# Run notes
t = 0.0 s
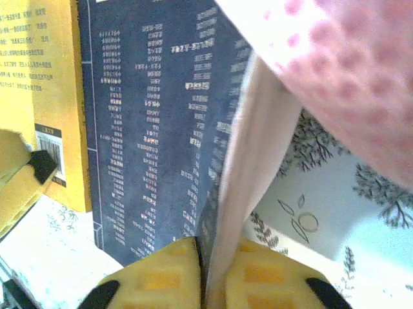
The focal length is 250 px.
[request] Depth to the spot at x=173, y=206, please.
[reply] Maybe 11.8 centimetres.
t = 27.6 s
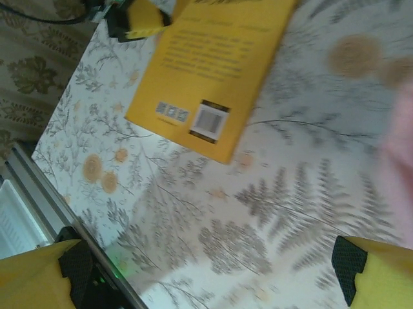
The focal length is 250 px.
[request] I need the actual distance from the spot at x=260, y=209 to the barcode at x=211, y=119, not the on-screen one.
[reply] Straight line: 10.0 centimetres.
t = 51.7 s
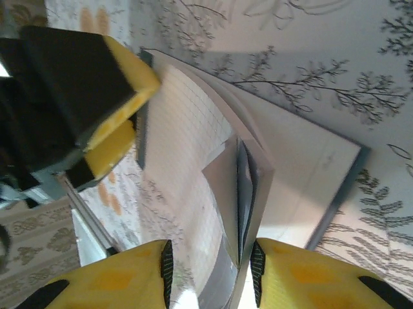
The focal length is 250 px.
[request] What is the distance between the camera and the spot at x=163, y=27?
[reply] Approximately 16.6 centimetres.
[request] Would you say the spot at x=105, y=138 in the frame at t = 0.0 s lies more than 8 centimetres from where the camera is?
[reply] Yes.
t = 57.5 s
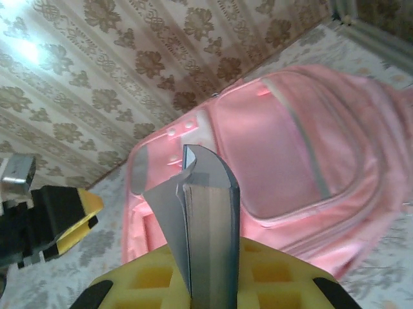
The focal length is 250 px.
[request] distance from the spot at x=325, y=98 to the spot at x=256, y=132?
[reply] I'd say 10.1 centimetres.
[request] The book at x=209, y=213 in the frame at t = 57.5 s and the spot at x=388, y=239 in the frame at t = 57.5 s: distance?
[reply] They're about 33.7 centimetres apart.
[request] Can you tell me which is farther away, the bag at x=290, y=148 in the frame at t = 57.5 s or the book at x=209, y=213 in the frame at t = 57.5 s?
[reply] The bag is farther.
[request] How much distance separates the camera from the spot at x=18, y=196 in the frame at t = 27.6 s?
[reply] Around 41.9 centimetres.
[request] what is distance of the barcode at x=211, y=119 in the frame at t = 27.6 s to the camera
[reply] That's 25.5 centimetres.
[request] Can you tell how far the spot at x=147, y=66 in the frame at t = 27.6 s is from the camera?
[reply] Close to 30.8 centimetres.
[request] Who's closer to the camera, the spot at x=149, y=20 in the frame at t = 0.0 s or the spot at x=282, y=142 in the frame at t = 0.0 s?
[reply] The spot at x=282, y=142 in the frame at t = 0.0 s is nearer the lens.
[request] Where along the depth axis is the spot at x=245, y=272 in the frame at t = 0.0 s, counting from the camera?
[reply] 6.9 centimetres from the camera.
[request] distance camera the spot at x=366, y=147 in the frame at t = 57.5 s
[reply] Maybe 28.7 centimetres.
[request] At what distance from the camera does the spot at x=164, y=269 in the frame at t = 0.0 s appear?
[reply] 6.9 centimetres or so.
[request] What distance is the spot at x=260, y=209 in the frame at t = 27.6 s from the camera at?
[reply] I'd estimate 23.4 centimetres.
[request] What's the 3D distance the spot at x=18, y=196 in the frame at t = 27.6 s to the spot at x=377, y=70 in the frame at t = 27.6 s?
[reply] Somewhere around 52.6 centimetres.
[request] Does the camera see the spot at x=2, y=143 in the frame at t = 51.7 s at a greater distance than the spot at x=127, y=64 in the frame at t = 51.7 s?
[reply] No.
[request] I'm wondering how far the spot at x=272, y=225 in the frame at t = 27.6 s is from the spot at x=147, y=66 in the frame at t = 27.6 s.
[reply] About 23.3 centimetres apart.
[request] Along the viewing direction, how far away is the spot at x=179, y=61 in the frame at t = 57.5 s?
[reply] About 58.8 centimetres from the camera.
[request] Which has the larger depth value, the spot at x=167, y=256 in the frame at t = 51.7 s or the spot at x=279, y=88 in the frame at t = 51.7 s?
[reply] Probably the spot at x=279, y=88 in the frame at t = 51.7 s.
